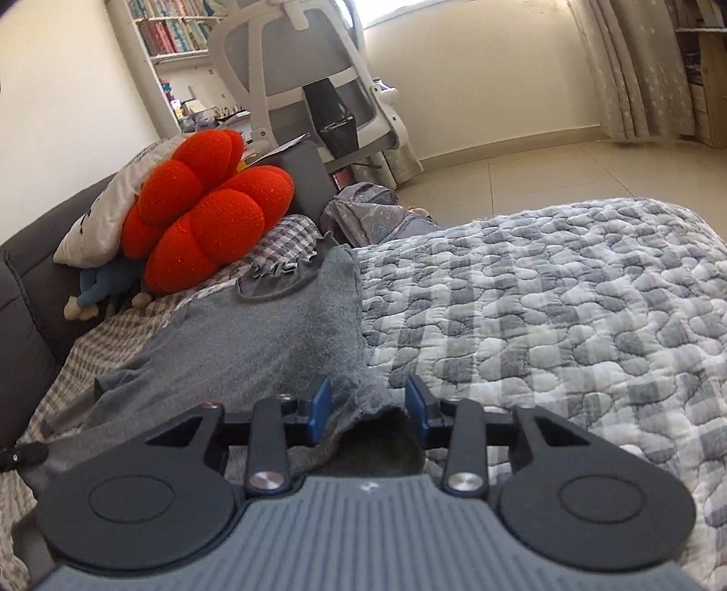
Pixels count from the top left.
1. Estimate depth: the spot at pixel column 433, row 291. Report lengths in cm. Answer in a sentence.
The camera is 23.3 cm from the spot at pixel column 433, row 291.
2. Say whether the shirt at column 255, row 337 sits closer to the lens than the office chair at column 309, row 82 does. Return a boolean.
True
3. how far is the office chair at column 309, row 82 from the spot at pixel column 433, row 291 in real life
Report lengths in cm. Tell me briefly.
Around 92.5 cm, point to point.
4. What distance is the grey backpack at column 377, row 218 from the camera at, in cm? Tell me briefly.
76.0 cm or so.
